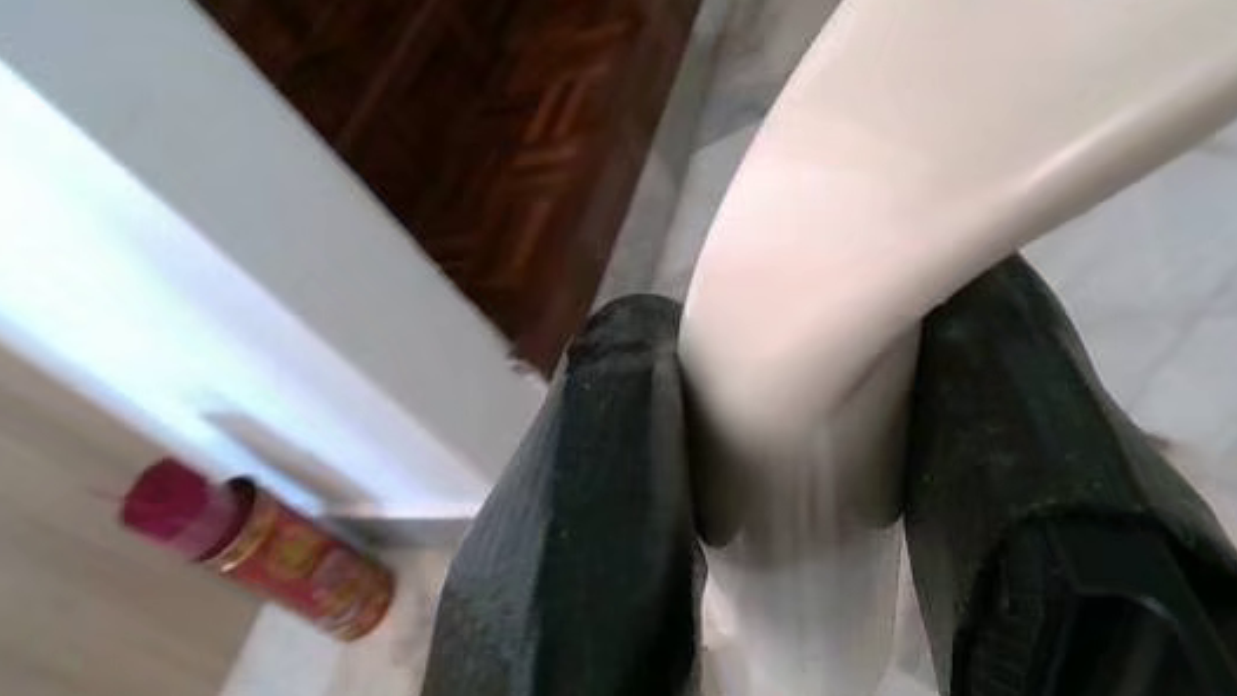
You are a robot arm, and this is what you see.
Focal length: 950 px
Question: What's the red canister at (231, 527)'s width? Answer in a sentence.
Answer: In reality, the red canister at (231, 527) is 8.5 cm wide.

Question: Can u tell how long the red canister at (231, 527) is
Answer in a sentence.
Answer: The real-world length of the red canister at (231, 527) comes to approximately 30.7 cm.

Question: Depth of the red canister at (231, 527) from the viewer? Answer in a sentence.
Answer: In camera coordinates, the red canister at (231, 527) has a depth of 94.9 cm.

